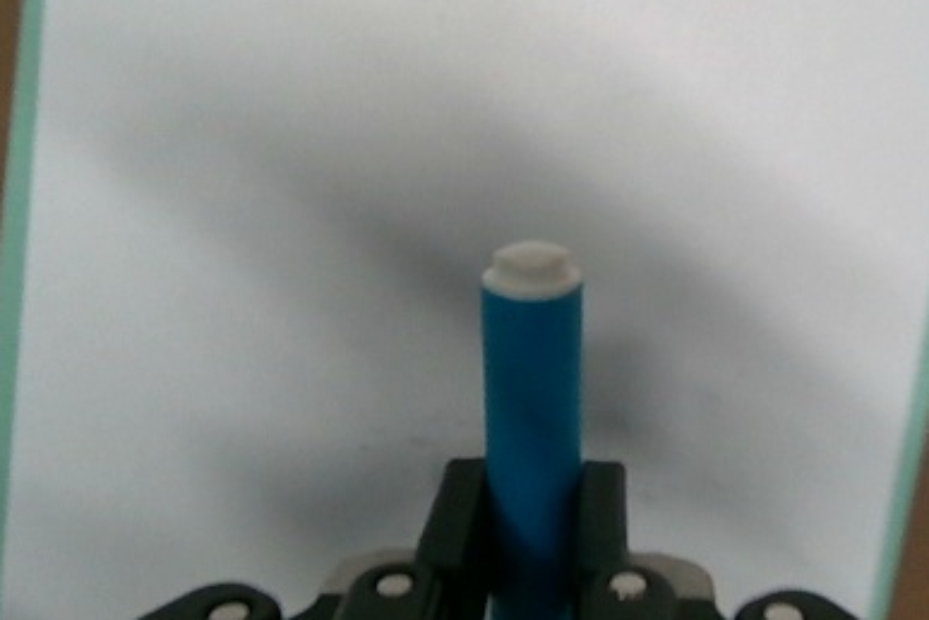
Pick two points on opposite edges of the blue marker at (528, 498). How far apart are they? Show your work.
Real size ≈ 1.3 cm
Edge pixels: (493, 498), (572, 498)
Size in pixels = 572 − 493 = 79 px
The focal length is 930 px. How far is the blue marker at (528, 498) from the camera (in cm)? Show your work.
Distance = focal length × real size ÷ size in pixels = 930 × 1.3 ÷ 79 = 15.3 cm
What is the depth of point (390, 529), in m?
0.224
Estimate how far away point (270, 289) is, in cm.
21.5
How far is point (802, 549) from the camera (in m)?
0.230
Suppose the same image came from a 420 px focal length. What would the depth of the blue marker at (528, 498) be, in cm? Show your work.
Distance = focal length × real size ÷ size in pixels = 420 × 1.3 ÷ 79 = 6.9 cm
